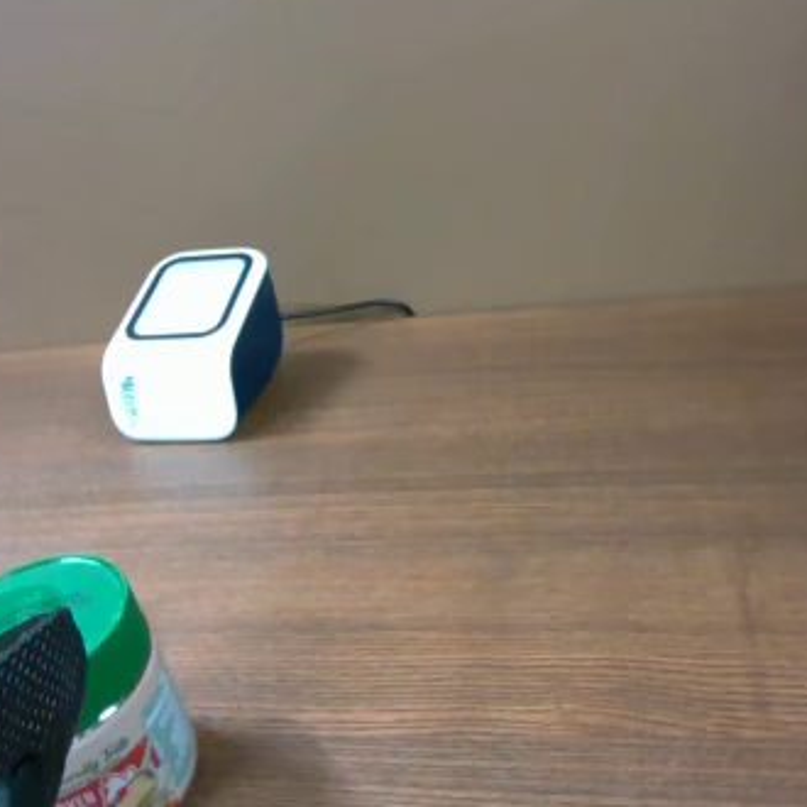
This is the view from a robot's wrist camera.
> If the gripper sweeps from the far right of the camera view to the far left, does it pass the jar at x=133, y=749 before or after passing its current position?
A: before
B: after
B: after
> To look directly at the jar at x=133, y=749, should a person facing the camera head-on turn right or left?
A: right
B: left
A: right
